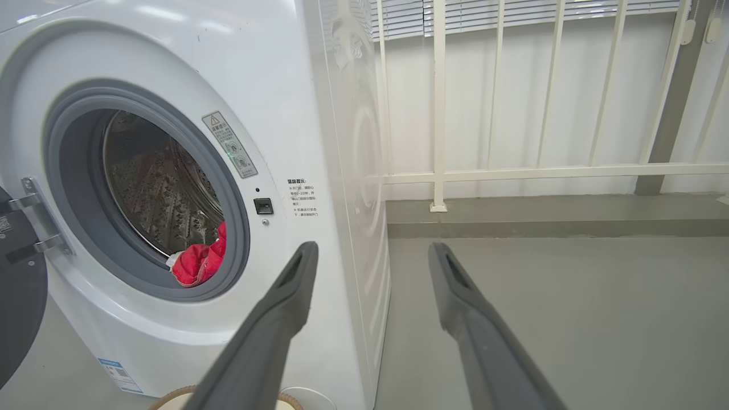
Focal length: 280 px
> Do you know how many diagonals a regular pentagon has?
A regular pentagon has five diagonals.
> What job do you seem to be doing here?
I seem to be loading or unloading laundry.
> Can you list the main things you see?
Washing machine, red cloth, railing, wall, window blinds, grey floor, gripper fingers.
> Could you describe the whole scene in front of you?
A white front-loading washing machine stands on the left with its round door open and a red fabric item at the edge of the drum. To the right is a plain grey floor, with a pale railing, a white wall and some blinds behind it. My two grey gripper fingers reach in from the bottom of the view.
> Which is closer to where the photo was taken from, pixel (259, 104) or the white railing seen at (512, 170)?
pixel (259, 104)
